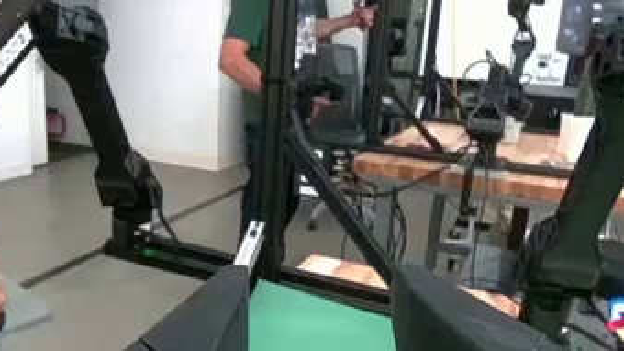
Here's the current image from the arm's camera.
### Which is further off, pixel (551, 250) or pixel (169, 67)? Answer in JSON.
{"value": "pixel (169, 67)"}

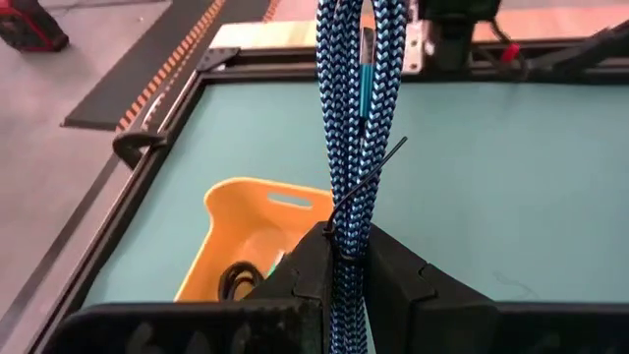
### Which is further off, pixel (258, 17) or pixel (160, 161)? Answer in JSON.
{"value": "pixel (258, 17)"}

